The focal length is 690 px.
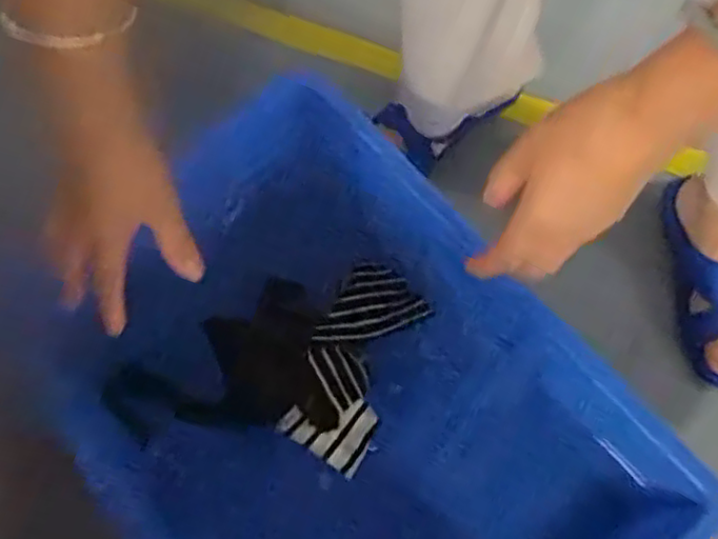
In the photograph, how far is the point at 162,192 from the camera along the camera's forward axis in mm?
414

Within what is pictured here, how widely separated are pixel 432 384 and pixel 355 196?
8.03 inches

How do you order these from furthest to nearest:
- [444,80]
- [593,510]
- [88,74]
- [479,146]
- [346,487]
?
[479,146] > [444,80] > [346,487] > [593,510] > [88,74]

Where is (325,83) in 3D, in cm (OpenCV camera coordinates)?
(-3.3, -18.6, 69.5)

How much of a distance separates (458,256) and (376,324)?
10.1 centimetres

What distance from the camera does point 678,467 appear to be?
0.518 m

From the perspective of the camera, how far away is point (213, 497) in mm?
609

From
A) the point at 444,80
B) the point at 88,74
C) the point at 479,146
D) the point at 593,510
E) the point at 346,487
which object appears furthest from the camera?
the point at 479,146

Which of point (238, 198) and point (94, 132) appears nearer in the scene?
point (94, 132)

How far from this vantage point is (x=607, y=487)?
1.752 ft

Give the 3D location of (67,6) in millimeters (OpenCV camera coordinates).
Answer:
(-137, -124, 327)

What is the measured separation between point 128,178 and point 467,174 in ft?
3.164

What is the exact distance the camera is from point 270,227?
2.308 feet

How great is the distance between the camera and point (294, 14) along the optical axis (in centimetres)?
67.8

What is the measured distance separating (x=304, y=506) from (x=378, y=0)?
18.96 inches

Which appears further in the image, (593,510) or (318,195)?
(318,195)

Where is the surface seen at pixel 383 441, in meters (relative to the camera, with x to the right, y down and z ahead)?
(0.022, 0.151, 0.608)

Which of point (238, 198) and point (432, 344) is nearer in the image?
point (432, 344)

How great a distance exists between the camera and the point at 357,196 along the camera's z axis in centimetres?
69.5

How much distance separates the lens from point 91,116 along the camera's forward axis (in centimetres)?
37.0

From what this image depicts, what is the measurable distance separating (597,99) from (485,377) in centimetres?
33.2

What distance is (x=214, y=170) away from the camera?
0.695 meters

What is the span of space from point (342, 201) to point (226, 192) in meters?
0.117
